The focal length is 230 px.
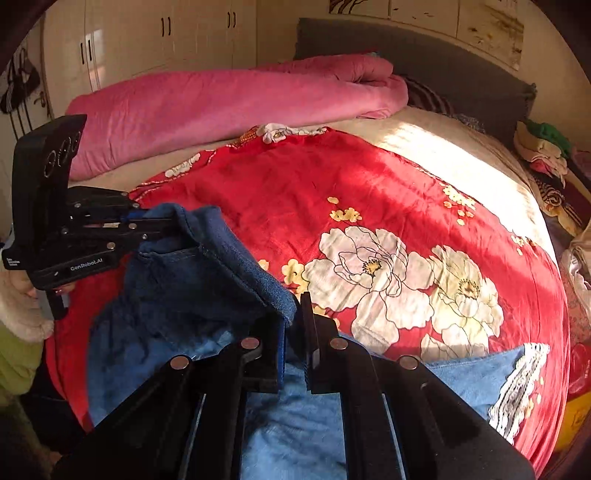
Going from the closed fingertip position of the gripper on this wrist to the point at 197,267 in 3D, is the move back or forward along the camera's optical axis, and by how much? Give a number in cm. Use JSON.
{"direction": "forward", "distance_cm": 2.1}

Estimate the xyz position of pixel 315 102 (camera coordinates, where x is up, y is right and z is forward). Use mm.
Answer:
(410, 64, 566)

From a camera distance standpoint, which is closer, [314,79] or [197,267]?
[197,267]

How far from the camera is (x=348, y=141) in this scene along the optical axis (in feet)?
1.512

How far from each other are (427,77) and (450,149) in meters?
1.098

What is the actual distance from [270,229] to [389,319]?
0.181 metres

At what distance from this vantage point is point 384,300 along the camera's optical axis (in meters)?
0.231

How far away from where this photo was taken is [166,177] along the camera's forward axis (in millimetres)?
374

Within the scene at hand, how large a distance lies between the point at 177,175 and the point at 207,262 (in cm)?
32.2

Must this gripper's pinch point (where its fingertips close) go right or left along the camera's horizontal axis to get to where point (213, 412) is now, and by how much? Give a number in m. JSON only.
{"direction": "left", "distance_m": 0.021}

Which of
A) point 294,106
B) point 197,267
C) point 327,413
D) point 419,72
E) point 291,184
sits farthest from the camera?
point 419,72

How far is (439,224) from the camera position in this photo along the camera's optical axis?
12.82 inches

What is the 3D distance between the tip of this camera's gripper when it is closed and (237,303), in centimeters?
3.9

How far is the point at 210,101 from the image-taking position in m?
0.456

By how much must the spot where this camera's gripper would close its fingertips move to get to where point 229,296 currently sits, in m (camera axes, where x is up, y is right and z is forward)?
(0.001, -0.043, 0.013)

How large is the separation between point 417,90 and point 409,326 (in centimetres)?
151.1

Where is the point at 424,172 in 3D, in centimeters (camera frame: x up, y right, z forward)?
(16.4, 30.7, 44.6)

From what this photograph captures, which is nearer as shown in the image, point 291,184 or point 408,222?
point 408,222

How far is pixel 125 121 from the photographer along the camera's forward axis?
383 millimetres

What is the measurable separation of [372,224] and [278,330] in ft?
0.862

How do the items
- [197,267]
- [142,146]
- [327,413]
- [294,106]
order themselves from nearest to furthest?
[327,413] → [197,267] → [142,146] → [294,106]

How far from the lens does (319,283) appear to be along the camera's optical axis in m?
0.246

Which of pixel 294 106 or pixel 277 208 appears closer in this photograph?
pixel 277 208

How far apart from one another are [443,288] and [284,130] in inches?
17.71

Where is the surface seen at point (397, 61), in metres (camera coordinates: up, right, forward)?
(1.393, 0.800, 1.183)

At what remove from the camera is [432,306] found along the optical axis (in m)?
0.225

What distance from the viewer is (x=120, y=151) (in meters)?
0.421
